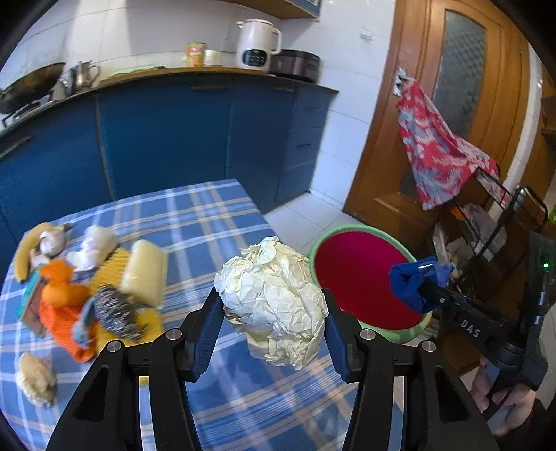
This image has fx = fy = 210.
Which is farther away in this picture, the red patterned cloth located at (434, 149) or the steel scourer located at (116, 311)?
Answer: The red patterned cloth.
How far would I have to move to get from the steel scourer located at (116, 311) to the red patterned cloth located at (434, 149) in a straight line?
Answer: Around 112.9 centimetres.
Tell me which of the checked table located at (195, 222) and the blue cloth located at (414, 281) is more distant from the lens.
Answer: The checked table.
